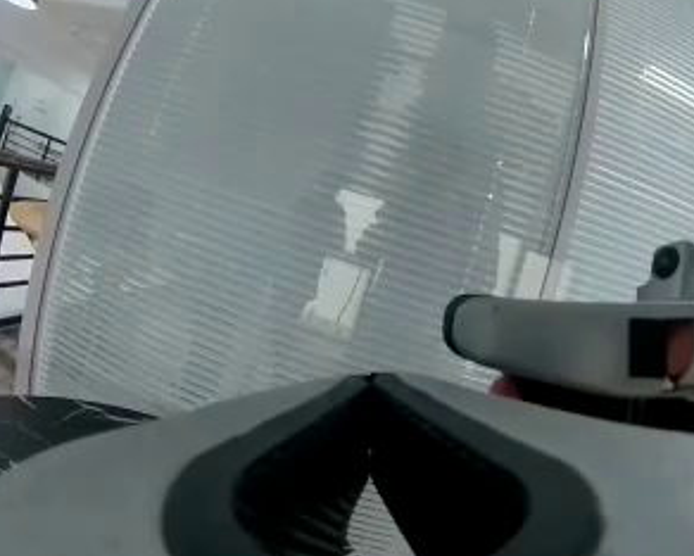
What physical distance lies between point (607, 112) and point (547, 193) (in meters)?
0.268

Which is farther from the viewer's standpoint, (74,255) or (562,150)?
(74,255)

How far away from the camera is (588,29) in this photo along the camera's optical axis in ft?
2.086

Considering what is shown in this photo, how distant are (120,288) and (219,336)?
0.868ft

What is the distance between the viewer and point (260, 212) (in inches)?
28.85

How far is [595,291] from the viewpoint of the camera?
28.05 inches

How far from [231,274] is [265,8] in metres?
0.618

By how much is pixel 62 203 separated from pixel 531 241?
1.087 metres

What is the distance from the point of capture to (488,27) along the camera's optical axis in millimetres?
653

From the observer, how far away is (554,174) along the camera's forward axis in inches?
27.17

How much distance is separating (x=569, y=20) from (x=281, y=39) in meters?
0.711

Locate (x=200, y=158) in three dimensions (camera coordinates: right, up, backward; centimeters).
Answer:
(-32.4, 25.3, -72.5)

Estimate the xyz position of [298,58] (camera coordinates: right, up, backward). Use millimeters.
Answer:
(-114, 477, -687)

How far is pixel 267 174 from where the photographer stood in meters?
0.723

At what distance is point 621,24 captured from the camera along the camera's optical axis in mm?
627

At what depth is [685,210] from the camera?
0.679 m

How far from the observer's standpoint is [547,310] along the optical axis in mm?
117

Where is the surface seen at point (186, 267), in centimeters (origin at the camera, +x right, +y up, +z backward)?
(-34.8, 1.5, -75.3)

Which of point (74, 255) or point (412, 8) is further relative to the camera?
point (74, 255)
